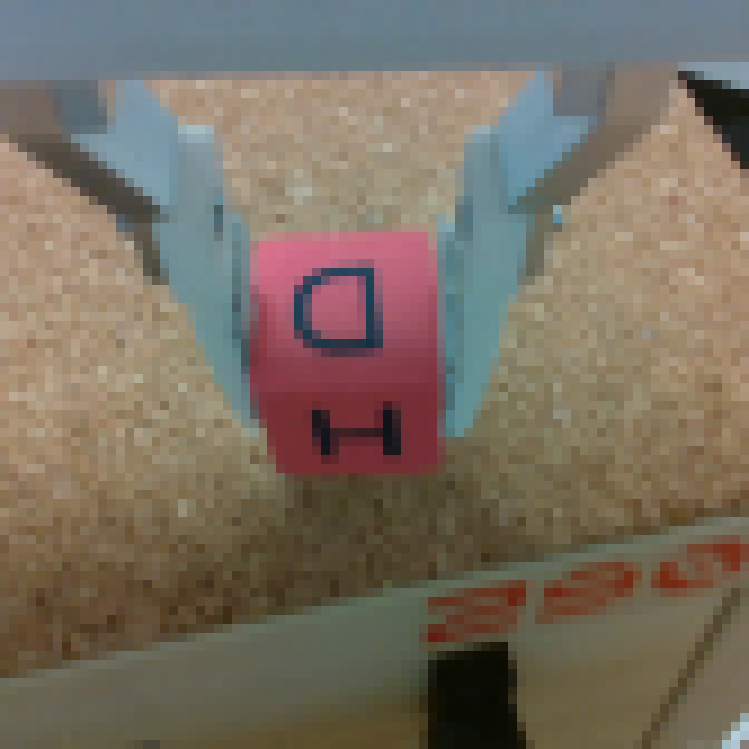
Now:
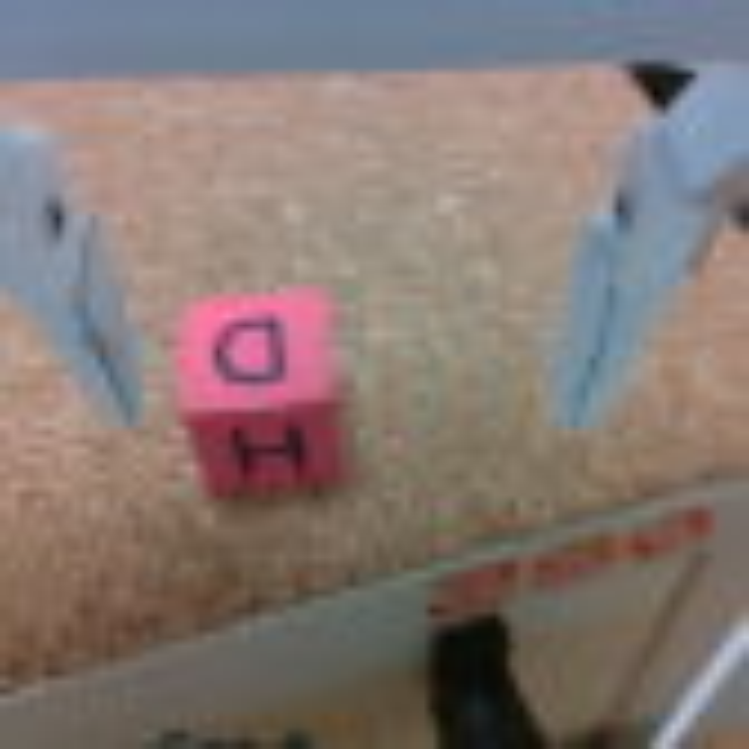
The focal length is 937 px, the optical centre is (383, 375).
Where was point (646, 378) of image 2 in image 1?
[681, 391]
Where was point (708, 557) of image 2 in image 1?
[743, 596]
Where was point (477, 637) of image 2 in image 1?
[478, 667]
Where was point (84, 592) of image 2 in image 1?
[44, 585]
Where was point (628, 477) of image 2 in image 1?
[655, 497]
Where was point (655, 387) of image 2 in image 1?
[690, 401]
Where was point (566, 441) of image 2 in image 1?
[587, 453]
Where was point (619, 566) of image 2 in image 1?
[642, 599]
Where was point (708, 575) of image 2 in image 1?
[742, 617]
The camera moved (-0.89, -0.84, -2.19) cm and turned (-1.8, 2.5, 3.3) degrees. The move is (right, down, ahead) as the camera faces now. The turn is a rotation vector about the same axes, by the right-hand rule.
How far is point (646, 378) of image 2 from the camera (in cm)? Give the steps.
Same point in image 1: (681, 391)
Lens distortion: small
Without the rotation = (681, 391) rotated by (1.8, -2.5, -3.3) degrees = (636, 346)
Parallax in y = 346 − 378 = -32 px
Pixels from centre = 346 − 375 = -29 px
Depth = (focal length × move down − pixels from centre × move ahead) / parallax = (937 × (-0.84) − (-29) × (-2.19)) / (-32) = (-787.08 − 63.51) / (-32) = -850.59 / (-32) = 26.6 cm
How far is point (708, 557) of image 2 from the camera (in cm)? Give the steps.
Same point in image 1: (743, 596)
Lens distortion: small
Without the rotation = (743, 596) rotated by (1.8, -2.5, -3.3) degrees = (706, 543)
Parallax in y = 543 − 557 = -14 px
Pixels from centre = 543 − 375 = 168 px
Depth = (focal length × move down − pixels from centre × move ahead) / parallax = (937 × (-0.84) − 168 × (-2.19)) / (-14) = (-787.08 − (-367.92)) / (-14) = -419.16 / (-14) = 29.9 cm
